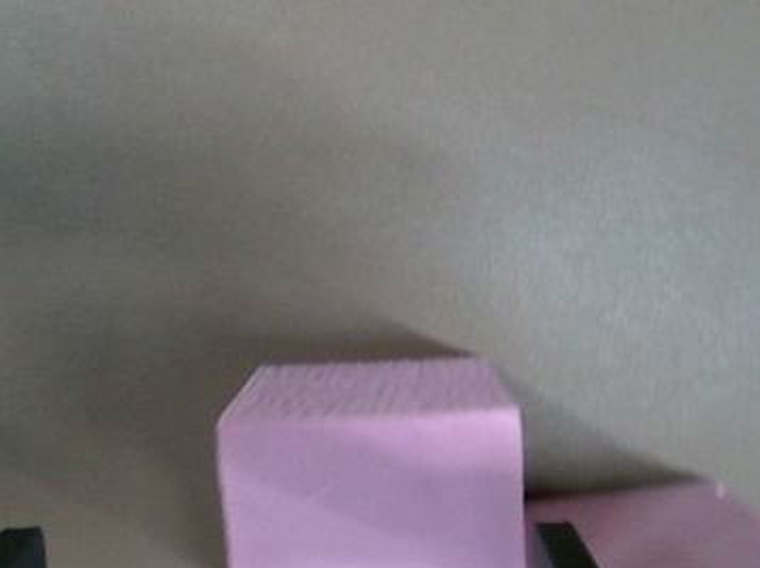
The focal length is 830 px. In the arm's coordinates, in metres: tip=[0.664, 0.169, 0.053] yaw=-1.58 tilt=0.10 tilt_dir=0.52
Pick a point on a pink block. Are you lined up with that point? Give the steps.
Pink block: pixel (371, 475)
Going straight down, the gripper lands at: (291, 534)
Error right in the image: about 0.016 m
Error up in the image: about 0.013 m
Image right, in the arm's axes = (cos(yaw), sin(yaw)) = (cos(-1.58), sin(-1.58)) = (-0.009, -1.000)
Image up, in the arm's axes = (-sin(yaw), cos(yaw)) = (1.000, -0.009)
Move = error right * image right + error up * image up = 0.016 * (-0.009, -1.000) + 0.013 * (1.000, -0.009) = (0.013, -0.016) m
Goal = tip + move = (0.664, 0.169) + (0.013, -0.016) = (0.677, 0.153) m
Length of the move = sqrt(0.013^2 + (-0.016)^2) = 0.021 m
Lined up (within 0.02 m)? 0.021 >= 0.02, so no
